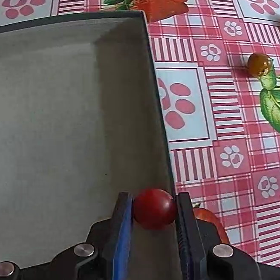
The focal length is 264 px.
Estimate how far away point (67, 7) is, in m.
0.221
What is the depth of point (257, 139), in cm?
21.0
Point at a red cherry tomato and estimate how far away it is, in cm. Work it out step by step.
Position in the image: (154, 209)
Edge pixels: (154, 188), (154, 229)
Apparent size = 229 − 188 = 41 px
True size ≈ 1.9 cm
Distance = focal length × true size ÷ apparent size = 264 × 1.9 ÷ 41 = 12.2 cm
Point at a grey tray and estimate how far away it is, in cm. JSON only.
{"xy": [15, 115], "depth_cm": 18.5}
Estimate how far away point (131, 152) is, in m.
0.189
